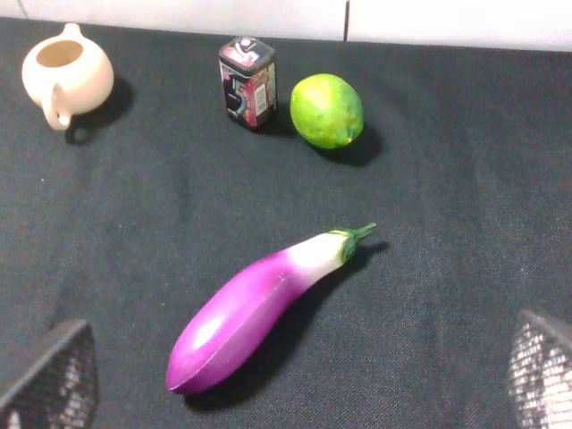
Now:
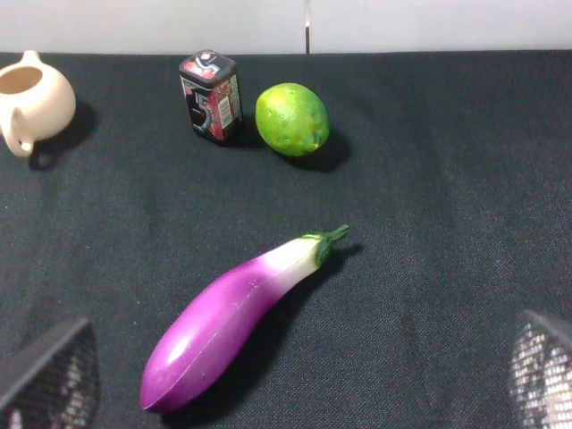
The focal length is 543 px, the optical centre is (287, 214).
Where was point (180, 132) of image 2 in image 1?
[214, 116]
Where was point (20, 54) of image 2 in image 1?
[60, 25]
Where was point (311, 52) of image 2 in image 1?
[348, 39]
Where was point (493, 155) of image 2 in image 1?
[526, 161]
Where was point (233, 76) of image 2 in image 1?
[272, 64]
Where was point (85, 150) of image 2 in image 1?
[120, 128]
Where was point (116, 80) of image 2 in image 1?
[153, 58]
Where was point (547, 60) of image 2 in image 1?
out of view
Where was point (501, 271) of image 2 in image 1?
[525, 280]
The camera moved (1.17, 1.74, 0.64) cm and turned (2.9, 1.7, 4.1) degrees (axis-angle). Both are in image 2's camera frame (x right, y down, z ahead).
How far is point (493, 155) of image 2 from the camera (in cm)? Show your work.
In image 1: (526, 161)
Lens distortion: small
Corrected for the turn = (526, 161) rotated by (-2.9, -1.7, -4.1) degrees = (503, 173)
Parallax in y = 173 − 155 = 18 px
Pixels from centre = 173 − 214 = -41 px
Depth = (focal length × move down − pixels from centre × move ahead) ÷ parallax = (543 × 1.74 − (-41) × 0.64) ÷ 18 = (944.82 − (-26.24)) ÷ 18 = 971.06 ÷ 18 = 53.9 cm
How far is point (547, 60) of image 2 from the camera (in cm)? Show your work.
In image 1: out of view, so can't triangulate
Depth ≈ 63.3 cm
